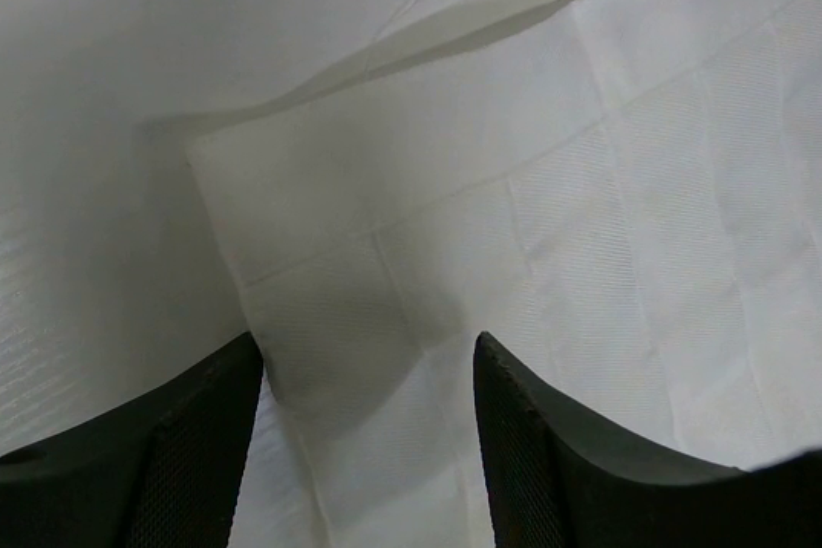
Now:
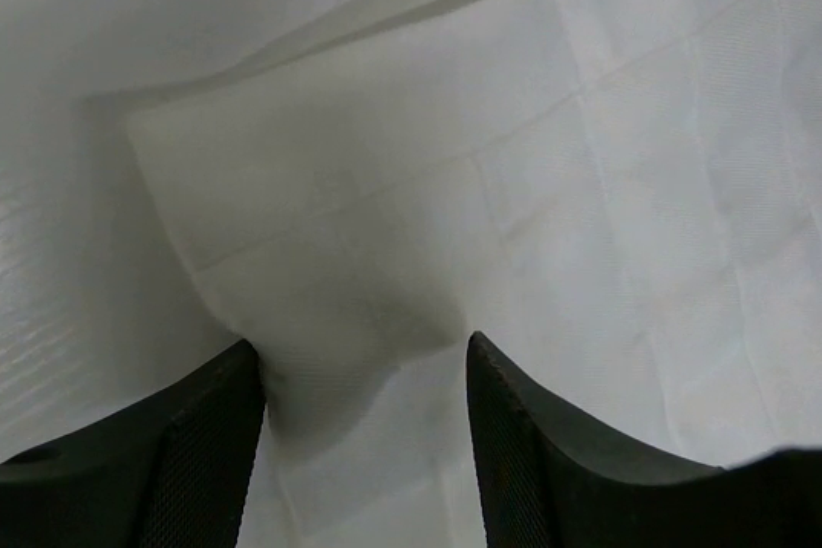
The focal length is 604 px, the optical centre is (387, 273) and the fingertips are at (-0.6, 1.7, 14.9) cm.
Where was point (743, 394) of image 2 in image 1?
[747, 406]
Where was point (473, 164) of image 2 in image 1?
[503, 186]
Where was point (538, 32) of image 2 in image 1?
[562, 65]
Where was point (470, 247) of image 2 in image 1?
[495, 269]
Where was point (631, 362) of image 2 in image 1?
[644, 375]
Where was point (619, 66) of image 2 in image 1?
[636, 96]
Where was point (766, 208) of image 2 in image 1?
[769, 231]
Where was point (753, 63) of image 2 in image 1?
[757, 94]
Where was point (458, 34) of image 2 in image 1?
[490, 66]
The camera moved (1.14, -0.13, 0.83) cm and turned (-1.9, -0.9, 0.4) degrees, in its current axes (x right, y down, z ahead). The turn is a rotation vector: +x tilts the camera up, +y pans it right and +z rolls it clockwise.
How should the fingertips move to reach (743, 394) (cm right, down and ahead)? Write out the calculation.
Match in image 1: (747, 406)
Lens distortion: small, but the point shifts too little to triangulate reliably
Depth by eye ≈ 21.9 cm
Right of the camera ≈ 13.1 cm
Down from the camera ≈ 4.4 cm
From the fingertips = (right, down, depth) - fingertips = (13.1, 4.4, 21.9) - (-0.6, 1.7, 14.9) = (13.7, 2.7, 7.0) cm
If I closed now, would that point be between the fingertips? no
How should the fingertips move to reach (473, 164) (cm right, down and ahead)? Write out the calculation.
Match in image 1: (503, 186)
Lens distortion: small
Without the rotation = (503, 186) rotated by (1.9, 0.9, -0.4) degrees = (513, 164)
Disparity in x = 513 - 473 = 40 px
Pixels from centre = 513 - 387 = 126 px
Depth = (focal length × move right - pixels from centre × move ahead) / disparity = (604 × 1.14 - 126 × 0.83) / 40 = (688.56 - 104.58) / 40 = 583.98 / 40 = 14.6 cm
Right of the camera = (x - centre x) × depth / focal length = (473 - 387) × 14.6 / 604 = 2.1 cm
Down from the camera = (y - centre y) × depth / focal length = (164 - 273) × 14.6 / 604 = -2.6 cm
From the fingertips = (right, down, depth) - fingertips = (2.1, -2.6, 14.6) - (-0.6, 1.7, 14.9) = (2.7, -4.3, -0.3) cm
If I closed now, would that point be between the fingertips? no
